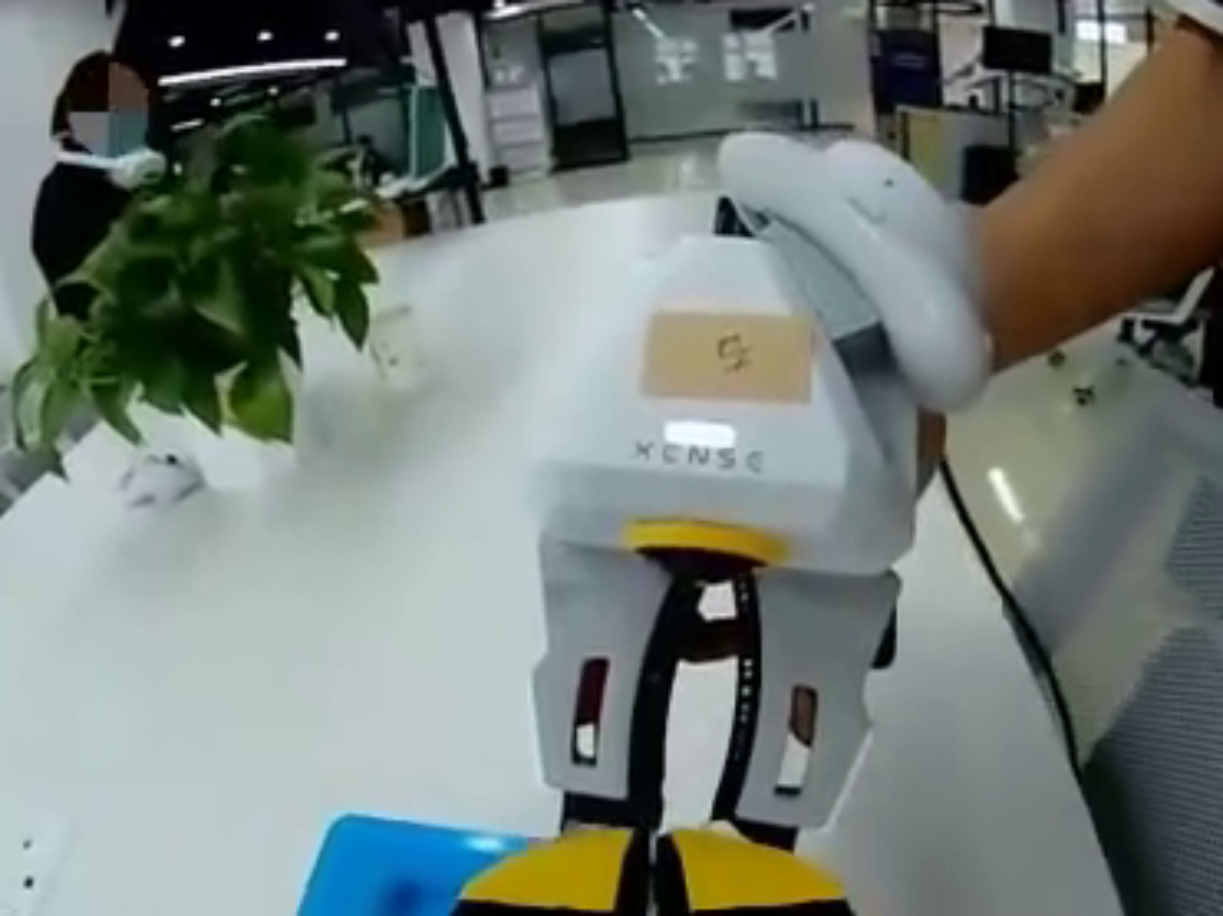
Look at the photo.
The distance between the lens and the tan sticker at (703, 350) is 4.1 inches.
